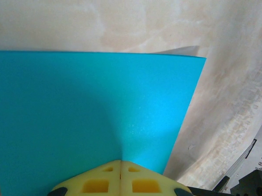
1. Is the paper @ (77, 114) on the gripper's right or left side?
Left.
